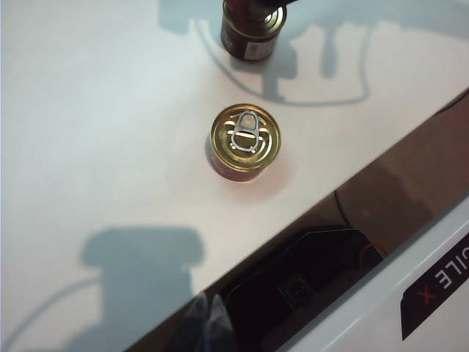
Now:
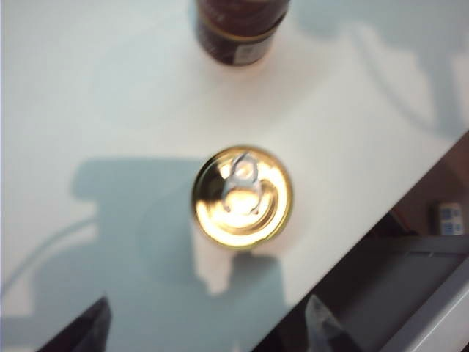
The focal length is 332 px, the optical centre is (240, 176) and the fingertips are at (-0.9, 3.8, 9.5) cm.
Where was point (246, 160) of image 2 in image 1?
[249, 115]
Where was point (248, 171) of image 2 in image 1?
[250, 121]
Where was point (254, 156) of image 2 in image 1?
[256, 112]
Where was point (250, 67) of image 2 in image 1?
[257, 64]
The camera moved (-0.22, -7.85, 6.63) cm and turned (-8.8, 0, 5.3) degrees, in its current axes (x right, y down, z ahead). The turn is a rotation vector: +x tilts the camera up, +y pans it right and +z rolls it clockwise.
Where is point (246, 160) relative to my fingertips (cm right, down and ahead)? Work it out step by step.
Same point in image 1: (249, 115)
Lens distortion: small
Without the rotation = (249, 115) rotated by (8.8, 0, -5.3) degrees = (241, 60)
Disparity in y = 60 - 160 = -100 px
Pixels from centre = 60 - 176 = -116 px
Depth = (focal length × move down - pixels from centre × move ahead) / disparity = (332 × (-7.85) - (-116) × 6.63) / (-100) = (-2606.2 - (-769.08)) / (-100) = -1837.12 / (-100) = 18.4 cm
Right of the camera = (x - centre x) × depth / focal length = (246 - 240) × 18.4 / 332 = 0.3 cm
Down from the camera = (y - centre y) × depth / focal length = (160 - 176) × 18.4 / 332 = -0.9 cm
From the fingertips = (right, down, depth) - fingertips = (0.3, -0.9, 18.4) - (-0.9, 3.8, 9.5) = (1.2, -4.7, 8.9) cm
If I closed now, would that point be between the fingertips? no
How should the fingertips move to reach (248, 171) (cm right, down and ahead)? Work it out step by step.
Same point in image 1: (250, 121)
Lens distortion: small
Without the rotation = (250, 121) rotated by (8.8, 0, -5.3) degrees = (243, 66)
Disparity in y = 66 - 171 = -105 px
Pixels from centre = 66 - 176 = -110 px
Depth = (focal length × move down - pixels from centre × move ahead) / disparity = (332 × (-7.85) - (-110) × 6.63) / (-105) = (-2606.2 - (-729.3)) / (-105) = -1876.9 / (-105) = 17.9 cm
Right of the camera = (x - centre x) × depth / focal length = (248 - 240) × 17.9 / 332 = 0.4 cm
Down from the camera = (y - centre y) × depth / focal length = (171 - 176) × 17.9 / 332 = -0.3 cm
From the fingertips = (right, down, depth) - fingertips = (0.4, -0.3, 17.9) - (-0.9, 3.8, 9.5) = (1.3, -4.1, 8.4) cm
If I closed now, would that point be between the fingertips? no
